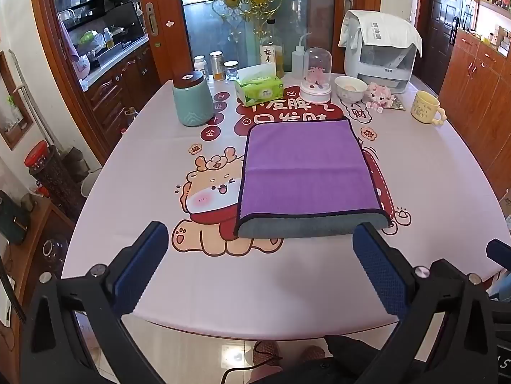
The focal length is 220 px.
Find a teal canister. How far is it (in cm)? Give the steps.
Location: (192, 99)
Endpoints: (174, 104), (211, 93)
Size in the image = sqrt((211 - 174)**2 + (104 - 93)**2) = 39 px
Actual size ~ 10.7 cm
Depth = focal length * actual size / size in the image = 220 * 10.7 / 39 = 60.4 cm
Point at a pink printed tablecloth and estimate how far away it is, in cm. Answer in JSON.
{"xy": [439, 177], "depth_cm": 43.5}
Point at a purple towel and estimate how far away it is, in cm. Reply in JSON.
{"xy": [306, 166], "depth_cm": 48.5}
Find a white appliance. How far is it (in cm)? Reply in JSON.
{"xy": [381, 51], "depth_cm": 61.7}
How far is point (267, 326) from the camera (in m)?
0.269
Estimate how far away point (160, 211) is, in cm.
42.4
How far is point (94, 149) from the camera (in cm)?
121.1
